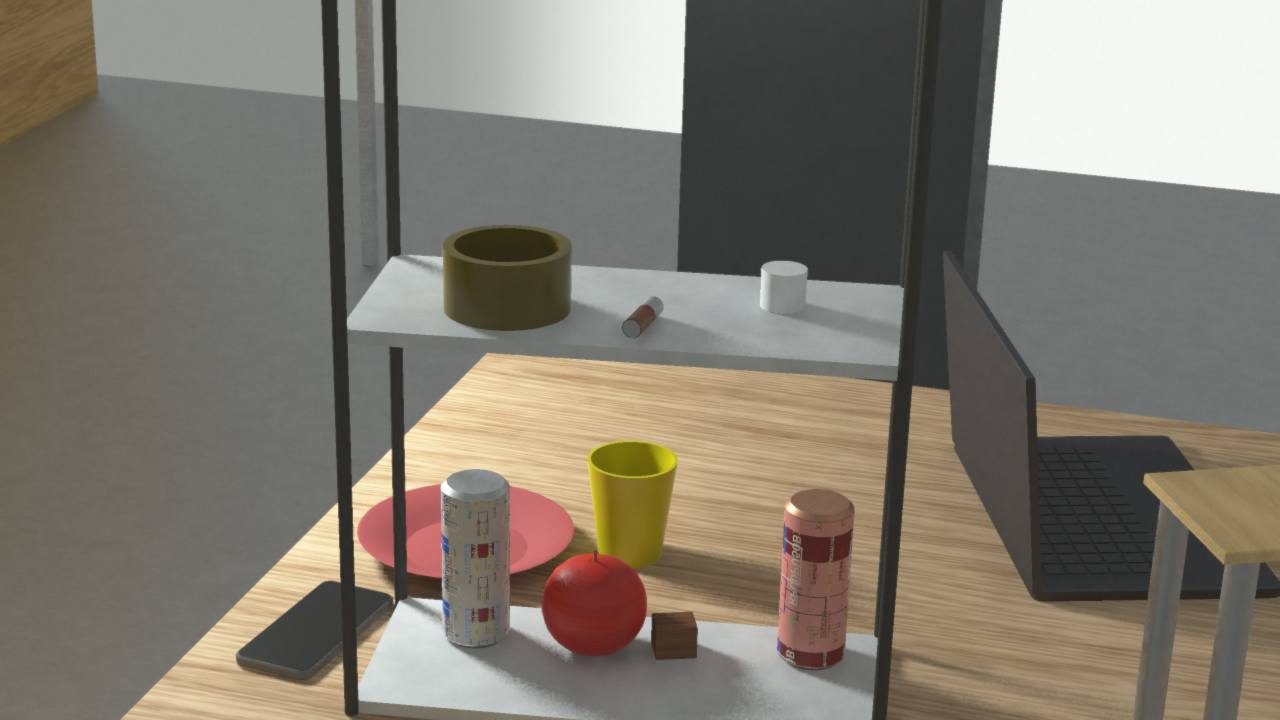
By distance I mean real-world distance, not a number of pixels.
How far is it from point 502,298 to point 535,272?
0.029 meters

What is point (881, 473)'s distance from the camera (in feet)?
6.518

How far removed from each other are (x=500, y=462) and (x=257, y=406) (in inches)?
90.23

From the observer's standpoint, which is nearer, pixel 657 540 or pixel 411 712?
pixel 411 712

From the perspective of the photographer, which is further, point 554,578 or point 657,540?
point 657,540

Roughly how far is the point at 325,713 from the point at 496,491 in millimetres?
209

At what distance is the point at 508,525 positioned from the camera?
1.617 meters

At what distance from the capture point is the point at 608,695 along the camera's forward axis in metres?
1.577

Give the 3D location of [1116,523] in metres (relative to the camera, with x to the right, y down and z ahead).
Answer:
(0.427, 0.146, 1.870)

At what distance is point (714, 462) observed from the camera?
2001 millimetres

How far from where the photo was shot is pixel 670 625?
162.3 cm

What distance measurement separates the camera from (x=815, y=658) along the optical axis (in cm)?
161.0

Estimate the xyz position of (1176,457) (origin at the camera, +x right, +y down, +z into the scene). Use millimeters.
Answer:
(516, 94, 2008)

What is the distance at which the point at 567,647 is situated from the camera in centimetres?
161.3

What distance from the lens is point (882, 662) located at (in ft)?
4.888

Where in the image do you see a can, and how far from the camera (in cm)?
(815,579), 158.5 cm

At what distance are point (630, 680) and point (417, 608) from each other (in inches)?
8.03

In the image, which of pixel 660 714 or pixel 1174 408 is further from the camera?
pixel 1174 408
